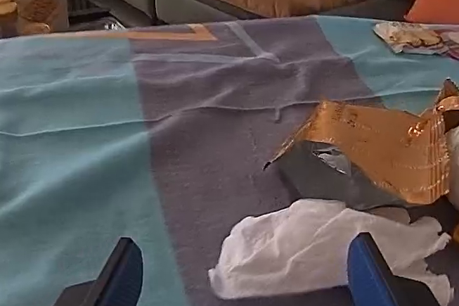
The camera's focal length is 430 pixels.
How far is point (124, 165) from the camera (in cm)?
22.1
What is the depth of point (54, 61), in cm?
30.1
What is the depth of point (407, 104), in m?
0.306
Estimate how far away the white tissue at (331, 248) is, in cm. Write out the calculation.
True size ≈ 3.5 cm
Opposite edges: (330, 286), (333, 200)
Apparent size = √((333 − 330)² + (286 − 200)²) = 86 px
Depth = focal length × true size ÷ apparent size = 430 × 3.5 ÷ 86 = 17.5 cm
